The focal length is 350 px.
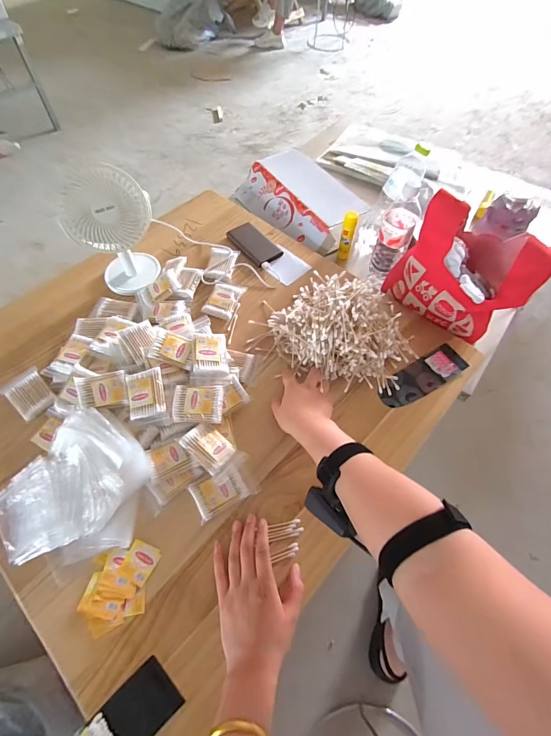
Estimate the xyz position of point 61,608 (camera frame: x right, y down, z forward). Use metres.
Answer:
(-0.276, 0.308, 0.446)

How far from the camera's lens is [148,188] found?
5.528 ft

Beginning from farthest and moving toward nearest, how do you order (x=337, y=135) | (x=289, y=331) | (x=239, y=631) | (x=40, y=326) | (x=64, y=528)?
(x=337, y=135)
(x=40, y=326)
(x=289, y=331)
(x=64, y=528)
(x=239, y=631)

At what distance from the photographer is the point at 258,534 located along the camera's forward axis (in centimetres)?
46.9

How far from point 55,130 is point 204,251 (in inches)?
76.42

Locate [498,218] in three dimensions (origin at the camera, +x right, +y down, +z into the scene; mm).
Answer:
(461, -309, 717)

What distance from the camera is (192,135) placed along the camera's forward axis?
1.98m

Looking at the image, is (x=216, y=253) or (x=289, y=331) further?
(x=216, y=253)

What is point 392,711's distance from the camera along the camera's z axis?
2.494 feet

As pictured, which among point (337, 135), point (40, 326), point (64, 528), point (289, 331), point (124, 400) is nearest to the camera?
point (64, 528)

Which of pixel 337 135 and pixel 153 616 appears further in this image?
pixel 337 135

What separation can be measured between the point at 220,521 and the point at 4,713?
0.57 metres

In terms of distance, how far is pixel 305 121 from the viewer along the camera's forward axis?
6.831 feet

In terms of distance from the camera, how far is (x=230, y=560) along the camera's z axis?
45.1cm

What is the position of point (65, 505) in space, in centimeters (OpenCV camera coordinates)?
(-29.0, 19.0, 47.9)

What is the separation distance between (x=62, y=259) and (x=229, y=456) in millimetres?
1545

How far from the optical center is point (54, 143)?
1.89m

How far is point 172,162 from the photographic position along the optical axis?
6.013ft

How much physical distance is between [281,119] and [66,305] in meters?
2.00

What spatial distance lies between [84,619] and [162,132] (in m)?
2.31

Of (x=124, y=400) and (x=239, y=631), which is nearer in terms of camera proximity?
(x=239, y=631)

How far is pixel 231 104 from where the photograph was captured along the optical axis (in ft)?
7.19

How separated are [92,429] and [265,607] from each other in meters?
0.34
